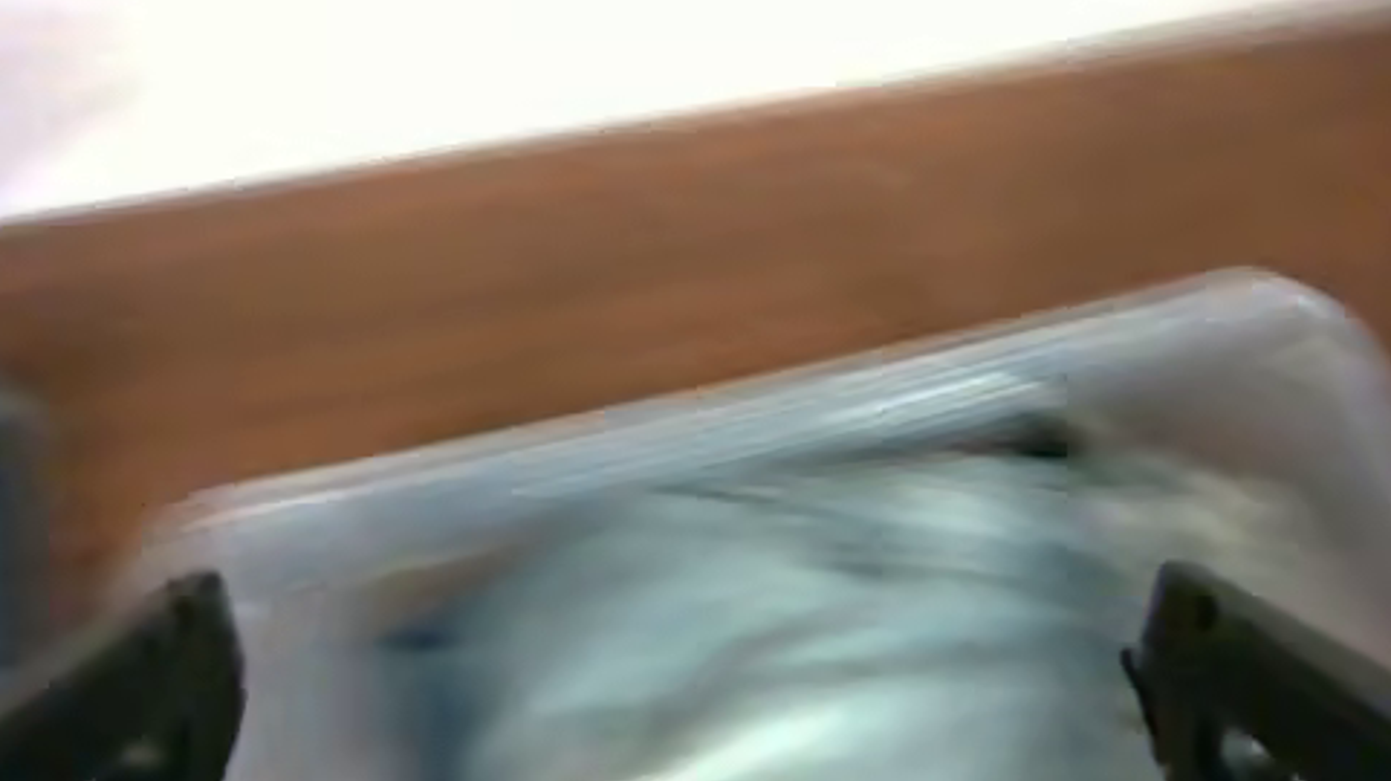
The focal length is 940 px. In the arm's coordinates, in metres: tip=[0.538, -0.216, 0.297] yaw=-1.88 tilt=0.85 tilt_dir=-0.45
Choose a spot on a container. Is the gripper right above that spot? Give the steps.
Container: pixel (328, 556)
Going straight down, the gripper lands at: (576, 646)
Gap right in the picture: about -0.100 m
Gap up in the picture: about 0.032 m
Picture right, in the arm's axes = (cos(yaw), sin(yaw)) = (cos(-1.88), sin(-1.88)) = (-0.304, -0.953)
Picture up, in the arm's axes = (-sin(yaw), cos(yaw)) = (0.953, -0.304)
Move = gap right * picture right + gap up * picture up = -0.100 * (-0.304, -0.953) + 0.032 * (0.953, -0.304) = (0.061, 0.086) m
Goal = tip + move = (0.538, -0.216) + (0.061, 0.086) = (0.599, -0.130) m
Length of the move = sqrt(0.061^2 + 0.086^2) = 0.105 m
Lined up (within 0.02 m)? 0.105 >= 0.02, so no
